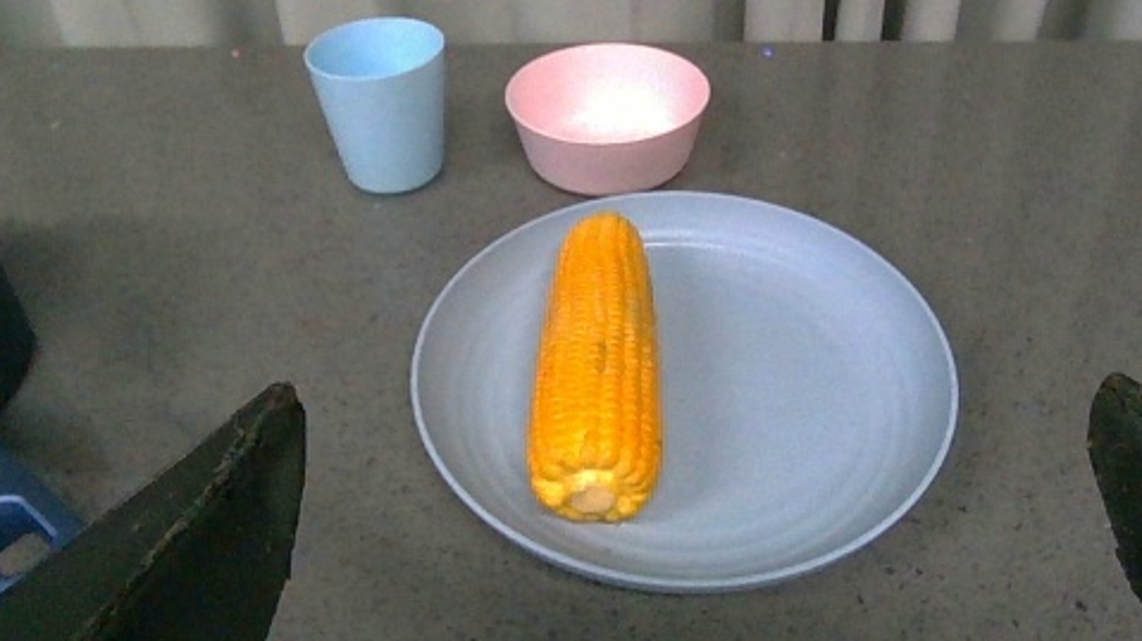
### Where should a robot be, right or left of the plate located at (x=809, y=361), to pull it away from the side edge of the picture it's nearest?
left

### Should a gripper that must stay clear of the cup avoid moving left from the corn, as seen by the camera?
yes

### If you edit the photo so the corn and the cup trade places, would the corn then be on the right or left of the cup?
left

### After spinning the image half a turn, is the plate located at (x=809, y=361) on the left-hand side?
yes

